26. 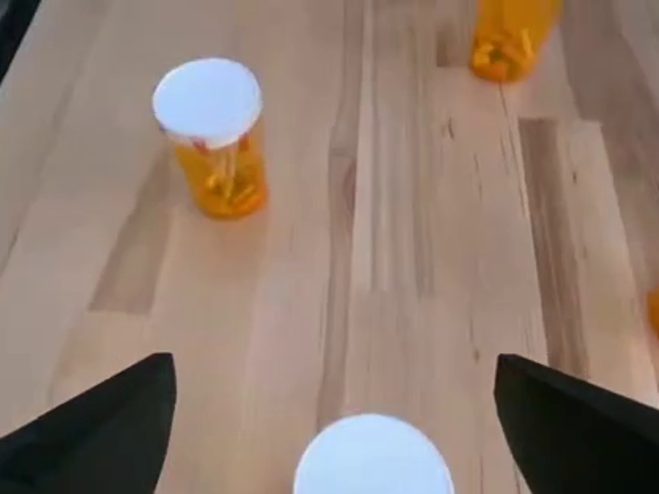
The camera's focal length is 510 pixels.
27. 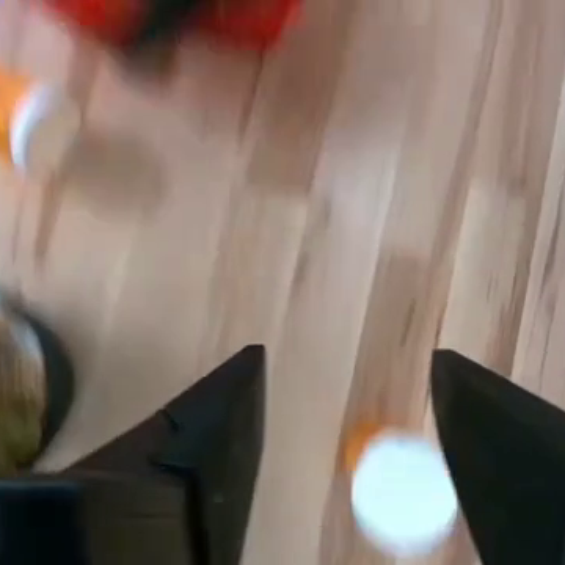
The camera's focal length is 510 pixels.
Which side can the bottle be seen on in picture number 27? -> left
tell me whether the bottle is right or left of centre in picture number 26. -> right
